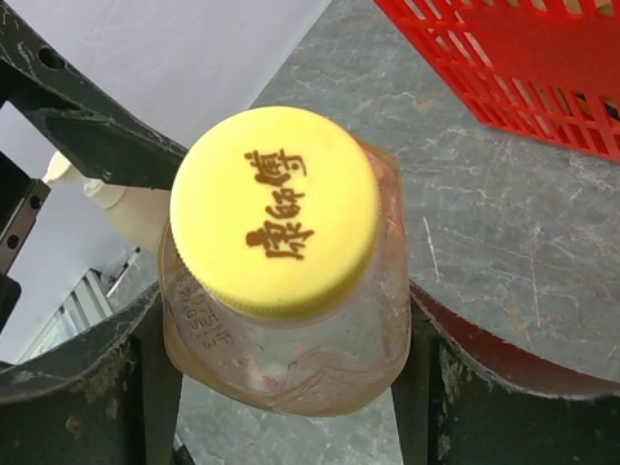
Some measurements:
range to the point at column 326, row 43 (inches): 27
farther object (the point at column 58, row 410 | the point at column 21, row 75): point at column 21, row 75
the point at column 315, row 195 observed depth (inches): 3
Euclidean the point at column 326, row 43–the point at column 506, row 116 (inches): 13
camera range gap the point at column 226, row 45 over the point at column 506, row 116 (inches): 12
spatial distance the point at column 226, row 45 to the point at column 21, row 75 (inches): 24
